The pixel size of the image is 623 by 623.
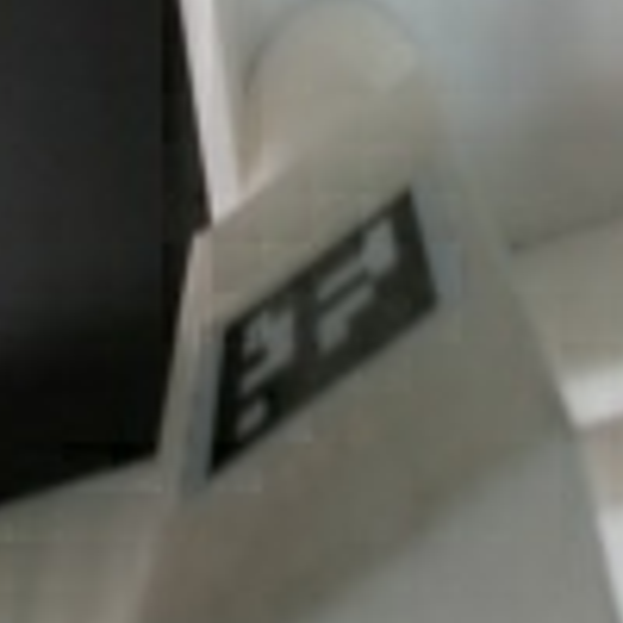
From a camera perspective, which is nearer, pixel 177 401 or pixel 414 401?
pixel 414 401

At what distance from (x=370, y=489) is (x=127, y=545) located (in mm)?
95

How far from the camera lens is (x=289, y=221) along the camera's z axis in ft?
0.354

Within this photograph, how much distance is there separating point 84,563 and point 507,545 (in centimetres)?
10.6

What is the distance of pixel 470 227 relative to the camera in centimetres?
8.5

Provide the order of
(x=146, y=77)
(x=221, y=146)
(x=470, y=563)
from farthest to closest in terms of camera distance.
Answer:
1. (x=146, y=77)
2. (x=221, y=146)
3. (x=470, y=563)

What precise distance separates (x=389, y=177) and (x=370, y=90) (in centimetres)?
2.9

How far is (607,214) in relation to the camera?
0.157 m

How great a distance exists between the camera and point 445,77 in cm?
14.9

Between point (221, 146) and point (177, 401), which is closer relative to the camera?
point (177, 401)

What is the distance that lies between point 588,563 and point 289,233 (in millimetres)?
52

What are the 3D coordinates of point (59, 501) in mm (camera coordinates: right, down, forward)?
(-41, 17, 162)

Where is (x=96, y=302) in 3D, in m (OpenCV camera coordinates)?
(-0.034, -0.001, 0.157)

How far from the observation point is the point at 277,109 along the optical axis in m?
0.136

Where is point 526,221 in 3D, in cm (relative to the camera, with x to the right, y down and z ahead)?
(3.4, -0.8, 15.6)

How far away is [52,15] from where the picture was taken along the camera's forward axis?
0.145 metres

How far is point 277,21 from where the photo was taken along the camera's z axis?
0.478 feet

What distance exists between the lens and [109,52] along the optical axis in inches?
5.80

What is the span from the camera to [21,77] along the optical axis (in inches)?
5.81

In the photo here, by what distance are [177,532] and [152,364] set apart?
8.7 cm

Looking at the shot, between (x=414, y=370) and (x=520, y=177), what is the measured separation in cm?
8.6

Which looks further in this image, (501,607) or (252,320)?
(252,320)

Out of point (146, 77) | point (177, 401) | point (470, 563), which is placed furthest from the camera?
point (146, 77)
